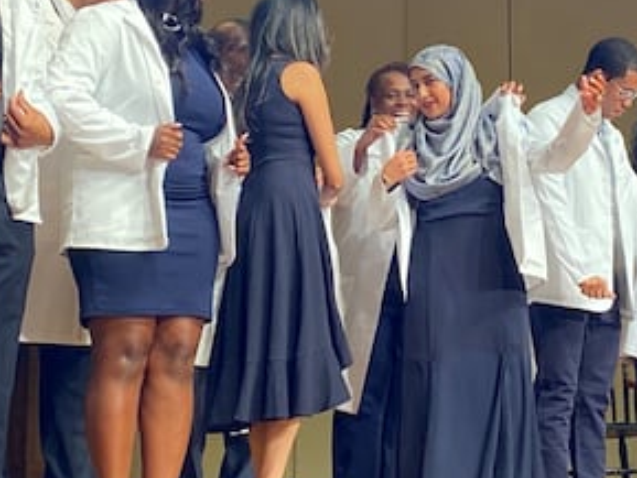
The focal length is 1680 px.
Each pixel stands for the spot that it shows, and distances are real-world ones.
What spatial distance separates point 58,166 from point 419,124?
972mm

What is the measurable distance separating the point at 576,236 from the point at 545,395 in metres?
0.44

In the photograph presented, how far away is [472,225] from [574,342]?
49 centimetres

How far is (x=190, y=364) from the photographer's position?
11.8ft

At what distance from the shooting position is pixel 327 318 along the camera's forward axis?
3854mm

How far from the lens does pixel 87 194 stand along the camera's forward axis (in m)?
3.49

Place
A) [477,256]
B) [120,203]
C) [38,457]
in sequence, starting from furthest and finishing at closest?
[38,457] > [477,256] > [120,203]

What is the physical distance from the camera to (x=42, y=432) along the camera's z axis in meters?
3.91

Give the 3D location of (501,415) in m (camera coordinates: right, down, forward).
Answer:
(0.46, 0.44, 4.21)

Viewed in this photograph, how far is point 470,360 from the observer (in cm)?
422

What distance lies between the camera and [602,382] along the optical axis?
4.68 m

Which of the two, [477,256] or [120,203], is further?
[477,256]

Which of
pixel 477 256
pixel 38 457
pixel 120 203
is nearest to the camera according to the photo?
pixel 120 203

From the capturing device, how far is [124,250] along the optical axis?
11.3 ft

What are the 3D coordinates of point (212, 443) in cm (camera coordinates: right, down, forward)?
(-50, 96, 791)

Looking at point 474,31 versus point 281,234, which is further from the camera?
point 474,31

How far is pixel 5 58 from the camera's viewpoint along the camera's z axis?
3.37 m

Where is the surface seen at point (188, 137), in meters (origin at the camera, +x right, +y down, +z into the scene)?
(-0.28, -0.22, 3.66)

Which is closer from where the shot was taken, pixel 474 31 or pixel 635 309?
pixel 635 309

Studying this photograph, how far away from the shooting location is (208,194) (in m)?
3.69

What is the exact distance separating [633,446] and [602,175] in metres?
3.75

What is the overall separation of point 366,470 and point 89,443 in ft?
4.23

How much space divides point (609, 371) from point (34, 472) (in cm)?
364
